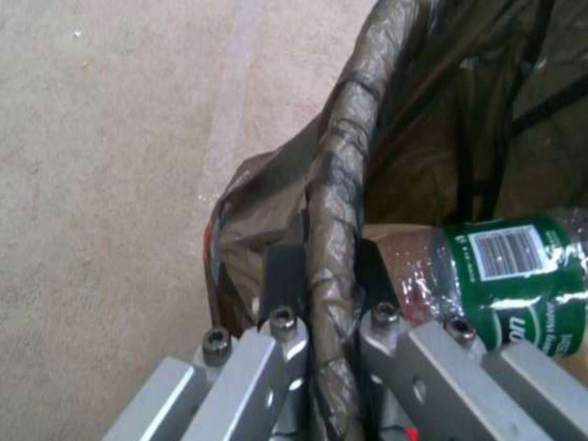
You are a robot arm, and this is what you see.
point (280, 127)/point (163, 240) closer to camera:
Point (163, 240).
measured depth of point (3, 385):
37.0 cm.
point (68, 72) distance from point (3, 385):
40.3 cm.
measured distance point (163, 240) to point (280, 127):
24.5 cm.
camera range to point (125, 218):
48.2 cm.
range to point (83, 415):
37.0 cm.
